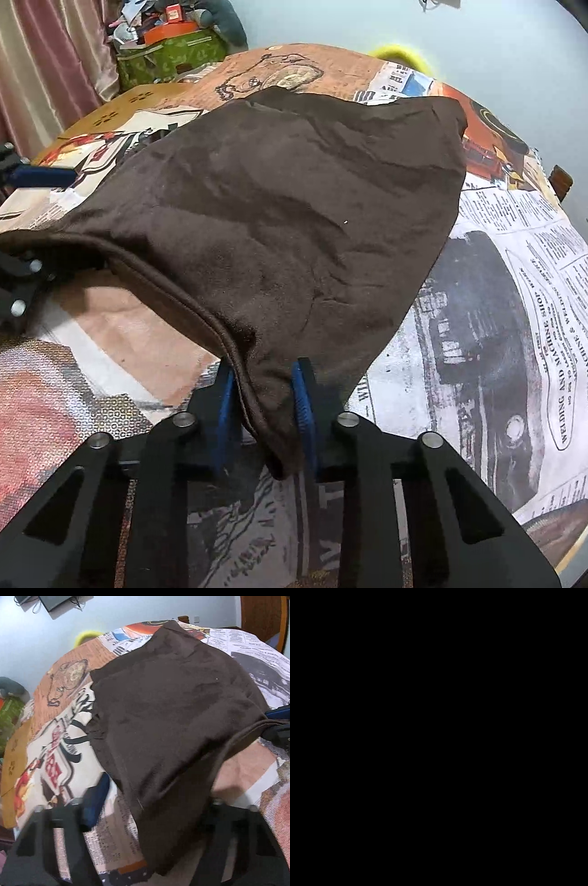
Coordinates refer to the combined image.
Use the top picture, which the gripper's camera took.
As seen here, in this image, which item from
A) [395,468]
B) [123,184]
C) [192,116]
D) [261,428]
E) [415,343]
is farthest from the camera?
[192,116]

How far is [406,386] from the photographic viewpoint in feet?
0.399

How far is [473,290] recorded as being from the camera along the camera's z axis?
0.449 ft

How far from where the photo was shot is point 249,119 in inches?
8.42

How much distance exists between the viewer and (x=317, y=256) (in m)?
0.141

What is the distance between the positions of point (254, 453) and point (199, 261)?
0.302 ft

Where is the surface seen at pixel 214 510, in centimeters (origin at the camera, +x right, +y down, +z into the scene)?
(-2.7, 8.0, 7.8)

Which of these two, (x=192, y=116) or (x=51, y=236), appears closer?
(x=51, y=236)

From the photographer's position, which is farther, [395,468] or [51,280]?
[51,280]

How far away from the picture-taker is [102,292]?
120mm

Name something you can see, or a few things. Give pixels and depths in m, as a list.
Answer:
- dark brown fabric garment (270, 216): 0.152 m

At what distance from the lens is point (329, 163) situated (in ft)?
0.584

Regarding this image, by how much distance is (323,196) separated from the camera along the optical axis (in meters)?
0.161

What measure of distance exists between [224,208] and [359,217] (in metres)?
0.078

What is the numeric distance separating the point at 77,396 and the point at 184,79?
3.327 feet

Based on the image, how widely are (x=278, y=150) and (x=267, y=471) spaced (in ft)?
0.636

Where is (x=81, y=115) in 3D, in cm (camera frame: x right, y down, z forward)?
(-118.7, -107.3, 101.9)

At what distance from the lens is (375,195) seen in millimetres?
165
